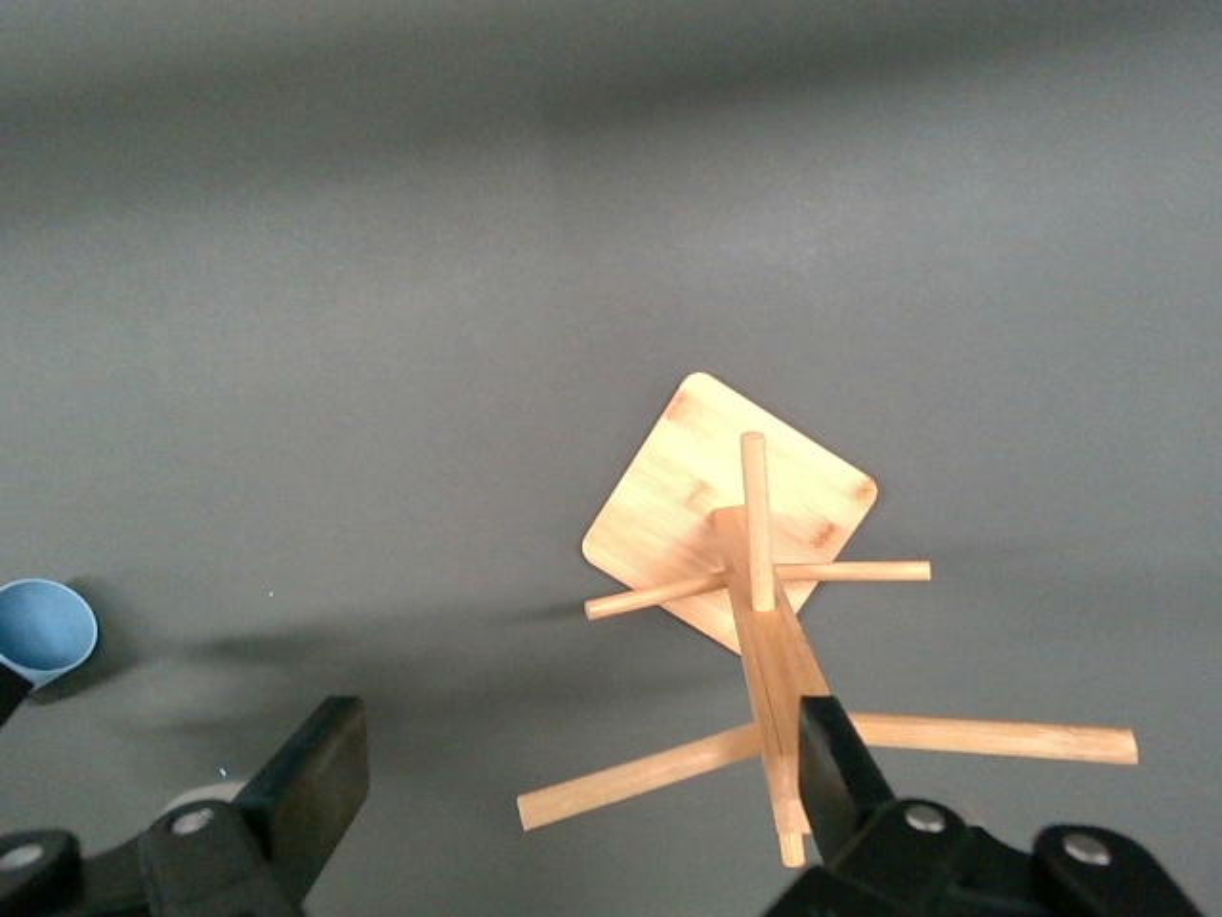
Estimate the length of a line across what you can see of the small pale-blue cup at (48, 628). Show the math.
Real size ~ 7.6 cm
Edge pixels: (48, 581), (48, 682)
Size in pixels = 682 - 581 = 101 px
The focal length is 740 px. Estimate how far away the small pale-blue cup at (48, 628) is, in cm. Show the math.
Depth = focal length * real size / size in pixels = 740 * 7.6 / 101 = 55.7 cm
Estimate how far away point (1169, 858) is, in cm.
55.6
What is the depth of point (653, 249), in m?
0.527
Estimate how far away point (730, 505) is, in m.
0.532
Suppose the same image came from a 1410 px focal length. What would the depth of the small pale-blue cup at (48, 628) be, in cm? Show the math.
Depth = focal length * real size / size in pixels = 1410 * 7.6 / 101 = 106.1 cm
